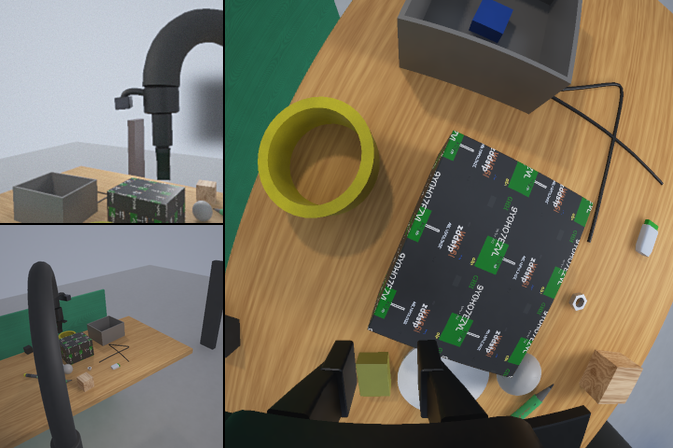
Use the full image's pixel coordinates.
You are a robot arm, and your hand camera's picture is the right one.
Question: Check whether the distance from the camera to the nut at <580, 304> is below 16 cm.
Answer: No

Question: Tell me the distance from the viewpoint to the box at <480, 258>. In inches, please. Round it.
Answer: 7 in

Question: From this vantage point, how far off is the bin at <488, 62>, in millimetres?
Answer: 202 mm

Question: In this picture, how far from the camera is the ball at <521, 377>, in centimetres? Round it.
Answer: 24 cm

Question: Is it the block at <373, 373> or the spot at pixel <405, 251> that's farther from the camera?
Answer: The block at <373, 373>

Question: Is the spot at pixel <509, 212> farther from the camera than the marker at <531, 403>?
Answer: No

